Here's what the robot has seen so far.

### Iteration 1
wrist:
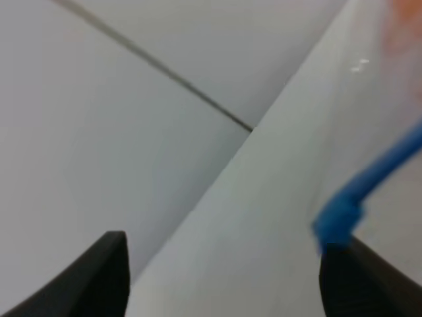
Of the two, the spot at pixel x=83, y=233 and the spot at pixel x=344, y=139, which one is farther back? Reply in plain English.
It's the spot at pixel x=83, y=233.
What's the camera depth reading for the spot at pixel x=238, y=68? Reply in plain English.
Somewhere near 0.321 meters.
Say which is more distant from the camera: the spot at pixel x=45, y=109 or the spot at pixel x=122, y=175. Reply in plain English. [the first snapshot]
The spot at pixel x=122, y=175, I'd say.
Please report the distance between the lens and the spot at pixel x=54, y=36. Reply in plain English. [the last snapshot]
The camera is 0.271 meters from the spot at pixel x=54, y=36.

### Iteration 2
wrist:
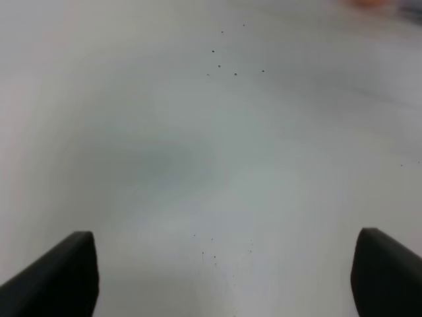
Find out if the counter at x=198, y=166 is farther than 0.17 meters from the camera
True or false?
True.
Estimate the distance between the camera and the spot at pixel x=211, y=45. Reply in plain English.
The camera is 0.492 meters from the spot at pixel x=211, y=45.
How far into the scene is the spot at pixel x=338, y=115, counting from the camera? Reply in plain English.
Somewhere near 0.446 meters.
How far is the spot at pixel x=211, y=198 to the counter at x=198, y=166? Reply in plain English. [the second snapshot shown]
Approximately 0.038 meters.
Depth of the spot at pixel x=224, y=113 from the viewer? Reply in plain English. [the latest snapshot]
About 0.441 meters.
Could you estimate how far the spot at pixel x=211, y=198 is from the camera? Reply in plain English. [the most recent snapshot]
Close to 0.390 meters.
